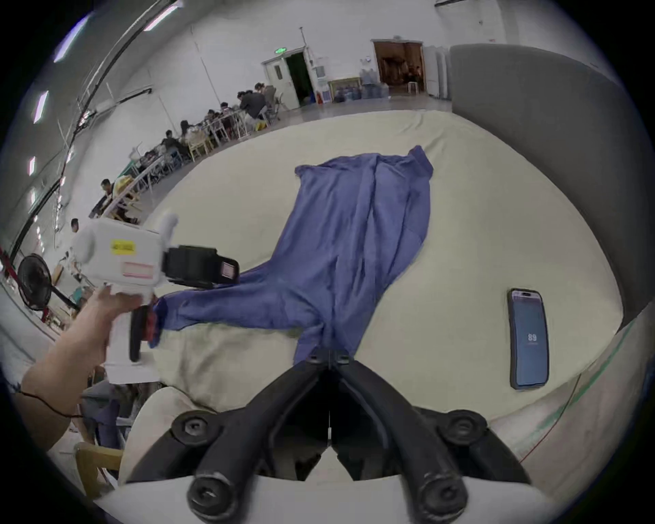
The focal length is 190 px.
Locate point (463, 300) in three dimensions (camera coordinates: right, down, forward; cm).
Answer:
(19.9, 5.7, 23.7)

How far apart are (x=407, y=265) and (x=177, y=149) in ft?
20.579

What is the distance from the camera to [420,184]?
0.404 metres

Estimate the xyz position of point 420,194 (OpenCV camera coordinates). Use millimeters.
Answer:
(205, -149, 382)

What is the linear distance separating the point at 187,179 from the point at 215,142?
4664 millimetres

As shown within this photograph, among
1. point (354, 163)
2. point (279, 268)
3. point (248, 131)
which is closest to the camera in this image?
point (279, 268)

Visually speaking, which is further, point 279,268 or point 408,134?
point 408,134

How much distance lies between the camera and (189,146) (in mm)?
3581

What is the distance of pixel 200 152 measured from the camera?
156.52 inches

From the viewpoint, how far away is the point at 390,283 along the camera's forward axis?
0.288 metres

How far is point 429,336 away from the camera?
228mm

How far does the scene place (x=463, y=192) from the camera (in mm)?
365

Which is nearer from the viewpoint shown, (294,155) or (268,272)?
(268,272)

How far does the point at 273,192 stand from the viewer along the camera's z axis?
51.2 cm

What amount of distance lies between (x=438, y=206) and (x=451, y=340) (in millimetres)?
272

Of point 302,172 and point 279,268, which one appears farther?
point 302,172

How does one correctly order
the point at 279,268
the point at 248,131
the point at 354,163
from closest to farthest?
the point at 279,268 < the point at 354,163 < the point at 248,131

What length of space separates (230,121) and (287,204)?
5.241m

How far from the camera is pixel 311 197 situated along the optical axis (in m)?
0.432

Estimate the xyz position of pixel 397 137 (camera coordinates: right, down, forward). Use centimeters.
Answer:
(26.6, -47.2, 60.9)

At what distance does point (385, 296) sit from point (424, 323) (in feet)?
0.228

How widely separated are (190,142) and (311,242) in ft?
18.329

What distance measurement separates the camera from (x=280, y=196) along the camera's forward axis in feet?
1.609
